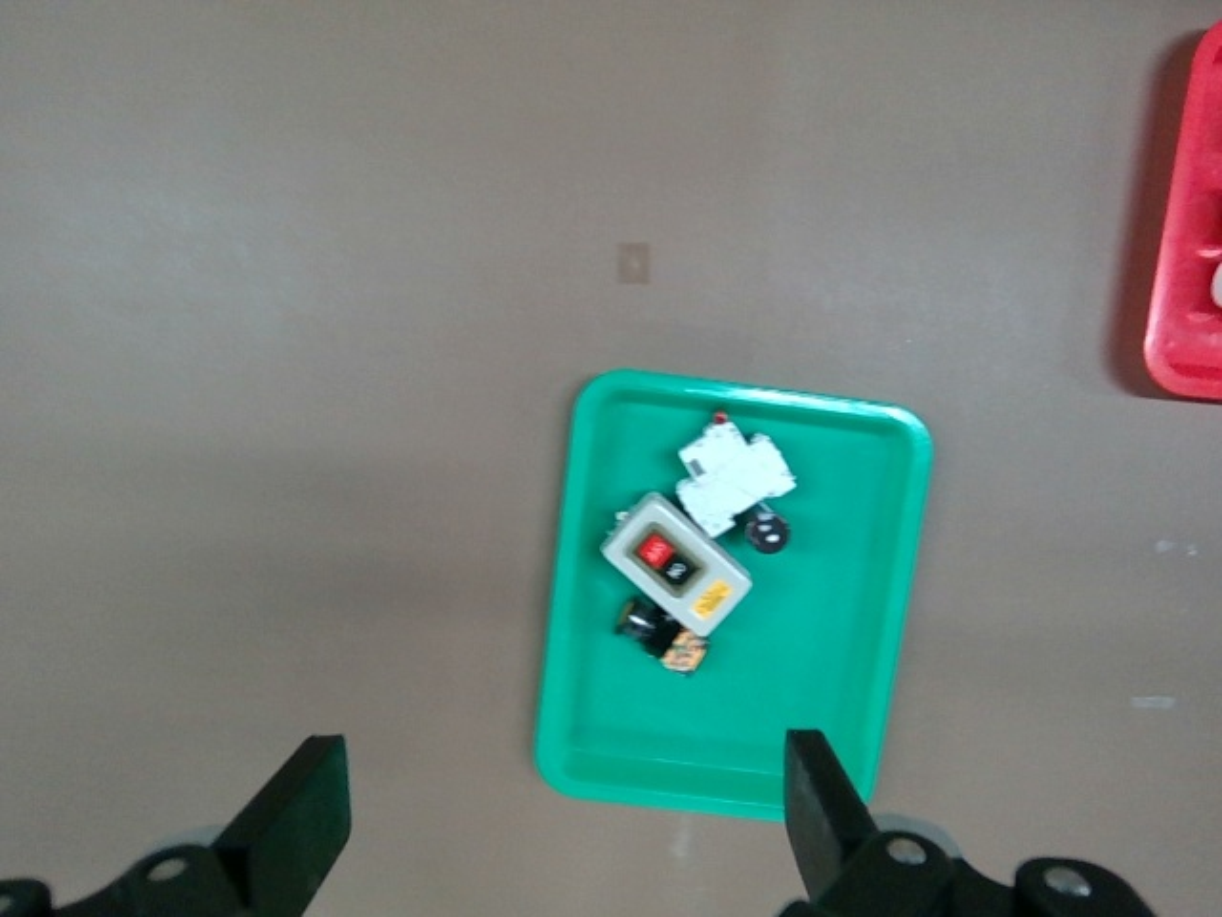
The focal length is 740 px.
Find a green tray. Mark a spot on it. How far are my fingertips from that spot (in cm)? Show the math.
Where the fingertips would meet: at (570, 746), depth ≈ 16.4 cm
Green tray: at (634, 734), depth ≈ 59.3 cm
Forward = object depth − fingertip depth = 59.3 − 16.4 = 42.9 cm
Right of the fingertips ≈ 2.5 cm
Down from the fingertips ≈ 15.2 cm
Distance = √(forward² + right² + down²) = √(42.9² + 2.5² + 15.2²) = 45.6 cm
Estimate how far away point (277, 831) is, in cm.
11.9
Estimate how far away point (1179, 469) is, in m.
0.566
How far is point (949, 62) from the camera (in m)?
0.533
